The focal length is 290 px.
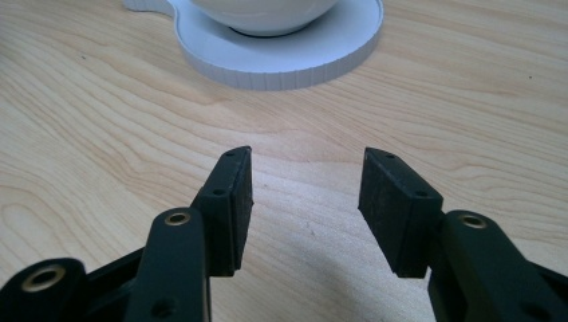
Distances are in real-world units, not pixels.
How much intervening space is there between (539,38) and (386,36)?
4.40 inches

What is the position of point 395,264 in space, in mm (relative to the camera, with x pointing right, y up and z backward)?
(31, -29, -80)

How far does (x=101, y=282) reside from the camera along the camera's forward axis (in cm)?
6.2

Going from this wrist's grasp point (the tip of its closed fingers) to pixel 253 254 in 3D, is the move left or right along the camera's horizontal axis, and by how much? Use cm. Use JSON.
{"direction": "left", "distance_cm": 2.3}

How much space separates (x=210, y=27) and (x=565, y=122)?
245mm

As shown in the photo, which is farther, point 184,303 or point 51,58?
point 51,58

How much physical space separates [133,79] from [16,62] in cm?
11.4

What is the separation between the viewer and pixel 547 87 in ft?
0.617

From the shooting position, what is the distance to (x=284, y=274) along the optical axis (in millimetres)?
132

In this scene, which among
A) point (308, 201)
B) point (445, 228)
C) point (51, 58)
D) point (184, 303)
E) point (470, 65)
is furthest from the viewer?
point (51, 58)

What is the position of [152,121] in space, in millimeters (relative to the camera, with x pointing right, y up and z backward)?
(-87, 26, -191)

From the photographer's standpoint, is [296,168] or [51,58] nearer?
[296,168]

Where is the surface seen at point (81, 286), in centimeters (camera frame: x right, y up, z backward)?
(-3.9, -2.4, -5.6)

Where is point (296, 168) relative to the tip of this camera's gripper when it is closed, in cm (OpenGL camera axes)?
(-0.1, 0.2, -5.1)

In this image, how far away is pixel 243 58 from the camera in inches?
7.98

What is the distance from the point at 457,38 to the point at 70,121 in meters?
0.289

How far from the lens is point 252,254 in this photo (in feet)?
0.453

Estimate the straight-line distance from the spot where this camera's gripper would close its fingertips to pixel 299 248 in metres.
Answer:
0.043

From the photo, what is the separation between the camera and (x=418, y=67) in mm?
206

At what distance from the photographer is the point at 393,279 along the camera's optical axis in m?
0.128

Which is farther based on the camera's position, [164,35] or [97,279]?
[164,35]

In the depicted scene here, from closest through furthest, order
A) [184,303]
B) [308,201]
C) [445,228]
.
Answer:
[184,303]
[445,228]
[308,201]

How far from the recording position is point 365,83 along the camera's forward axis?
200 mm

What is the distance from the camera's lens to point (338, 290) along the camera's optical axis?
127 mm

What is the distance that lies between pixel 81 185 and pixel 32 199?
2.6 cm

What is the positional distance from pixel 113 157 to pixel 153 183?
0.118ft

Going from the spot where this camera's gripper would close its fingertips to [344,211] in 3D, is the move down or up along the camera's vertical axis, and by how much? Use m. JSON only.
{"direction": "down", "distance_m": 0.019}
